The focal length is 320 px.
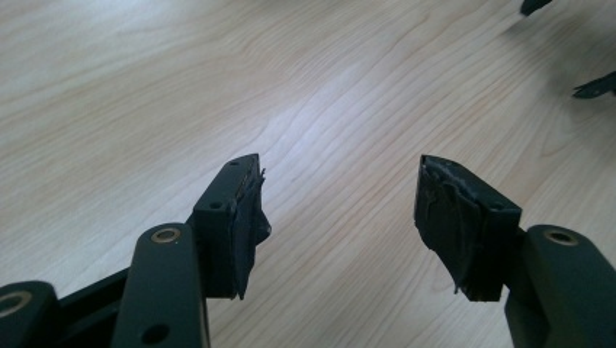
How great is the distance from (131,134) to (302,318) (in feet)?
0.418

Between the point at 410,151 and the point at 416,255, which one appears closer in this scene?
the point at 416,255

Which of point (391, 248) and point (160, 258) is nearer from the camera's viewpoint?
point (160, 258)

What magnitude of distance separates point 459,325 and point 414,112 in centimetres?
12.6

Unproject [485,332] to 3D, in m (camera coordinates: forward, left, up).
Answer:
(0.166, -0.094, -0.084)

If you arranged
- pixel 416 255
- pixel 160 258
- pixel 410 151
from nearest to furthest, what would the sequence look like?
pixel 160 258 < pixel 416 255 < pixel 410 151

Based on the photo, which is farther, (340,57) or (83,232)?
(340,57)

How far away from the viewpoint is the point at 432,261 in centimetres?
17.3

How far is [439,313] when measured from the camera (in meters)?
0.164

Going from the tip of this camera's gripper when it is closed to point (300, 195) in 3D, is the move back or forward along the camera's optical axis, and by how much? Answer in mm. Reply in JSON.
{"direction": "forward", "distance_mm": 59}

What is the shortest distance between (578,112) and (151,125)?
29.4 centimetres

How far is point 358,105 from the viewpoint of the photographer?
0.196 metres

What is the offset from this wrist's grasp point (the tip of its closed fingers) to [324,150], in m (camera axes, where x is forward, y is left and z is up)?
(0.070, 0.000, 0.016)

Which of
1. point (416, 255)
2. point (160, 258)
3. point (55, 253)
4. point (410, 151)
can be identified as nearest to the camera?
point (160, 258)

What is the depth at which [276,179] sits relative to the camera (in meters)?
0.171

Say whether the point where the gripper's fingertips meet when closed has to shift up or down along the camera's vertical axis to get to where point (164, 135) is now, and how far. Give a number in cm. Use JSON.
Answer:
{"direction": "up", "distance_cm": 2.2}

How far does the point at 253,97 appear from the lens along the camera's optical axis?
183 mm

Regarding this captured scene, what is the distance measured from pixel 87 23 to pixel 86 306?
18.0cm

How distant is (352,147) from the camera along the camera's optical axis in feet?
0.609

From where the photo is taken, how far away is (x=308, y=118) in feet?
0.610

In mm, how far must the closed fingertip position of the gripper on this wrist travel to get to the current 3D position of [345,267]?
70

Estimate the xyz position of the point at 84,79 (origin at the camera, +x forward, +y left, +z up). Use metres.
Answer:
(0.167, 0.120, 0.051)

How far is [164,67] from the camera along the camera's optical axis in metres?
0.179

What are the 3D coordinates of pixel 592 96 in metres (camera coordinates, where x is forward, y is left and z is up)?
(0.215, -0.195, 0.054)

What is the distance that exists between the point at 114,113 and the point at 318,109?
0.111 metres

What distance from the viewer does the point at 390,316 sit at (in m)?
0.159

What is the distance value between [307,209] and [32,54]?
167mm
